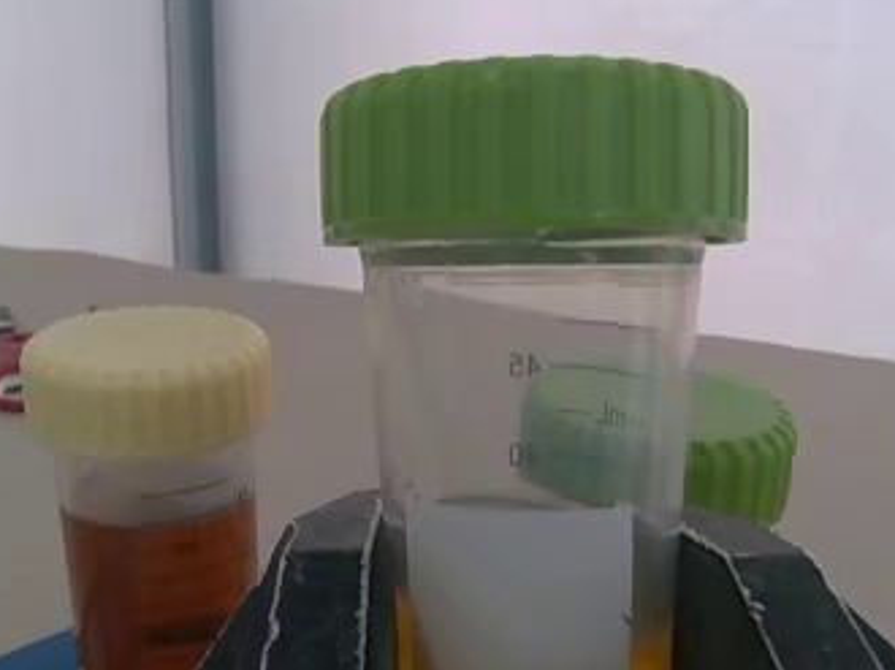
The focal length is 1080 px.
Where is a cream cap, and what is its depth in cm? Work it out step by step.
Position in the image: (123, 383)
Endpoints: (23, 382), (269, 382)
Apparent size = 269 - 23 = 246 px
Physical size ≈ 3.2 cm
Depth = focal length × physical size / apparent size = 1080 × 3.2 / 246 = 14.0 cm
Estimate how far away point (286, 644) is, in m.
0.069
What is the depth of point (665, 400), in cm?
7.9
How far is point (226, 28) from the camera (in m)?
0.902
